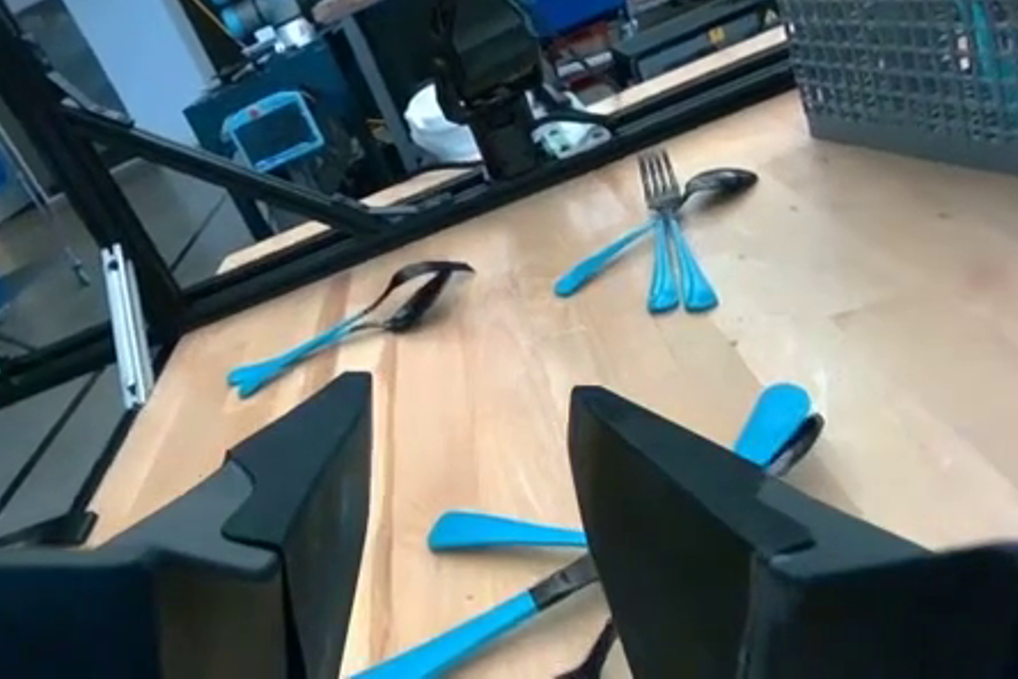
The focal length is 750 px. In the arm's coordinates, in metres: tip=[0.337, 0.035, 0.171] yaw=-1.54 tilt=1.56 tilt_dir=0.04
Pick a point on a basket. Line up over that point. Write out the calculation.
Basket: at (977, 12)
Where the gripper would land: below the picture
Gap right in the picture ~ 0.264 m
Gap up in the picture ~ 0.294 m
Picture right, in the arm's axes = (cos(yaw), sin(yaw)) = (cos(-1.54), sin(-1.54)) = (0.031, -1.000)
Picture up, in the arm's axes = (-sin(yaw), cos(yaw)) = (1.000, 0.031)
Move = gap right * picture right + gap up * picture up = 0.264 * (0.031, -1.000) + 0.294 * (1.000, 0.031) = (0.302, -0.255) m
Target = tip + move = (0.337, 0.035) + (0.302, -0.255) = (0.639, -0.220) m
Distance to move = sqrt(0.302**2 + (-0.255)**2) = 0.395 m
Lined up before the move (within 0.02 m)? 0.395 >= 0.02, so no
